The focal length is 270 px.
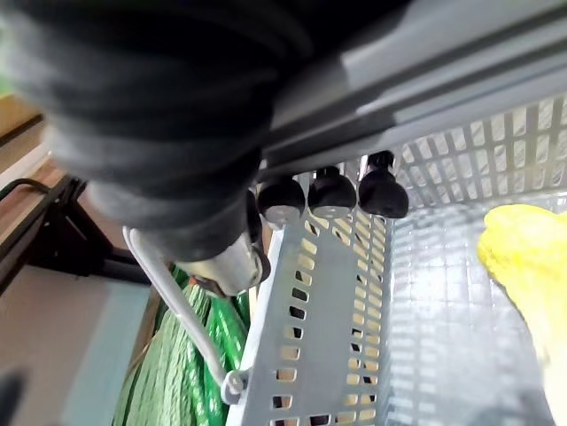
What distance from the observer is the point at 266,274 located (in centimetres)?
12.7

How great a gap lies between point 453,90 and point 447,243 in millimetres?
257

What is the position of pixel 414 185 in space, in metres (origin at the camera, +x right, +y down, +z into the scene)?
(0.144, -0.039, 0.279)

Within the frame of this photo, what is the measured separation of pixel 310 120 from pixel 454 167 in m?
0.23

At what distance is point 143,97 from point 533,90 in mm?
80

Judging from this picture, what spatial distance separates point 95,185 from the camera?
5.8cm

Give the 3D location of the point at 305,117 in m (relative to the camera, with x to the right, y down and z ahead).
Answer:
(0.008, -0.029, 0.072)

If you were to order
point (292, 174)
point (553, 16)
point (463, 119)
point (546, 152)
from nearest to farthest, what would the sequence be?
point (553, 16), point (463, 119), point (292, 174), point (546, 152)

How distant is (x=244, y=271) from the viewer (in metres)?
0.10

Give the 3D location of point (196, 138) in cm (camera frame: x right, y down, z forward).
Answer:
(-1.5, -1.6, 5.1)

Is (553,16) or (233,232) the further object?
(233,232)

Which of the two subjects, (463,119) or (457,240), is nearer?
(463,119)

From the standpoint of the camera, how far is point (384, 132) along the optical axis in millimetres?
74

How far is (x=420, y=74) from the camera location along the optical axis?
0.06m

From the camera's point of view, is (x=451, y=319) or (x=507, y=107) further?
(x=451, y=319)

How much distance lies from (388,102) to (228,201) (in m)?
0.05

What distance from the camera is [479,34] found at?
50 millimetres

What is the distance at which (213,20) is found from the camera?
41 millimetres

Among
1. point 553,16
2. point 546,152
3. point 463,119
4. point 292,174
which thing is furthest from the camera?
point 546,152

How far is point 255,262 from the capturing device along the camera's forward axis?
0.10m

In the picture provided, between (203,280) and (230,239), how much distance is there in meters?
0.02

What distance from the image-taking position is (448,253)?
27.0 cm

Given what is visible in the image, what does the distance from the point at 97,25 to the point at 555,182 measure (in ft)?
1.03
